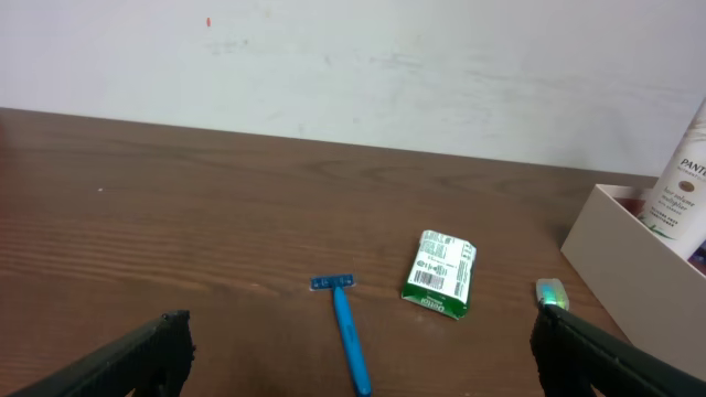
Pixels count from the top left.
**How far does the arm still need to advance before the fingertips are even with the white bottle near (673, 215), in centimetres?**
19.7 centimetres

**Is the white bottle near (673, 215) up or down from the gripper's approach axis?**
down

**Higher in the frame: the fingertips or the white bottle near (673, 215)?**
the white bottle near (673, 215)

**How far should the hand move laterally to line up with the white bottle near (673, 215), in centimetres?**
27.2 centimetres to the right

